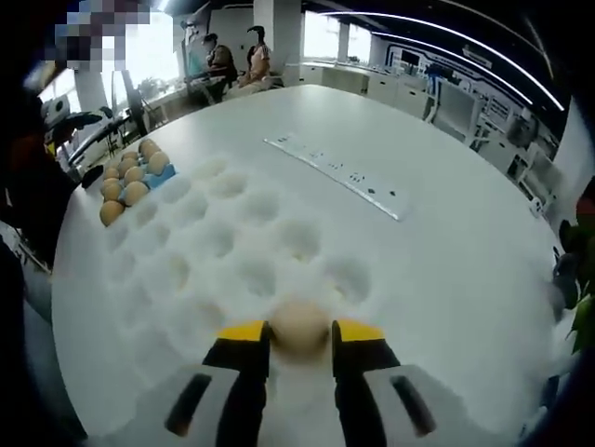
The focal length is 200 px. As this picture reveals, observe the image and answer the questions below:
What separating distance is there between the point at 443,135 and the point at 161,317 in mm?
785

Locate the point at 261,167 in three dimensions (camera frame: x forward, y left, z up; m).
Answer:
(0.283, 0.058, 0.094)

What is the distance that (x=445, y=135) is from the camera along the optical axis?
1.541 feet

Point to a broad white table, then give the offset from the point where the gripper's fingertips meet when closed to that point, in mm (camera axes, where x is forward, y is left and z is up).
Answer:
[465, 251], offset (60, -205, 26)

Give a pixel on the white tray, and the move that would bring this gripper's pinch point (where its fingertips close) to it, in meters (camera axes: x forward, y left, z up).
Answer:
(223, 251), offset (0.028, 0.075, 0.036)

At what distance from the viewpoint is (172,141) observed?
15.09 inches

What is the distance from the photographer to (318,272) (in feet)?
0.487

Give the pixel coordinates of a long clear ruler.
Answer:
[339, 177]

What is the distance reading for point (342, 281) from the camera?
0.148 meters

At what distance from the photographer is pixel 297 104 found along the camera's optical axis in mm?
516

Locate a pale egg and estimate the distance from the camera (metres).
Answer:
(299, 326), 0.100 metres

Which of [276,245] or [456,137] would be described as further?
[456,137]

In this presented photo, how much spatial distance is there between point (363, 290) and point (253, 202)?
13.2 centimetres

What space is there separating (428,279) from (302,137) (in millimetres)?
322

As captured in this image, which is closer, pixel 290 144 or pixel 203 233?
pixel 203 233

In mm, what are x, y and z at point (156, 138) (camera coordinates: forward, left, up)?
(418, 423, 269)

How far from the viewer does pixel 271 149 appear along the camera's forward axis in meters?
0.319

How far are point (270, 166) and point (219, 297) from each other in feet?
0.694

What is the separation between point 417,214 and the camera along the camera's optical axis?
226 mm

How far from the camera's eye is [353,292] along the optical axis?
5.73 inches

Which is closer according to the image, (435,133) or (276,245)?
(276,245)
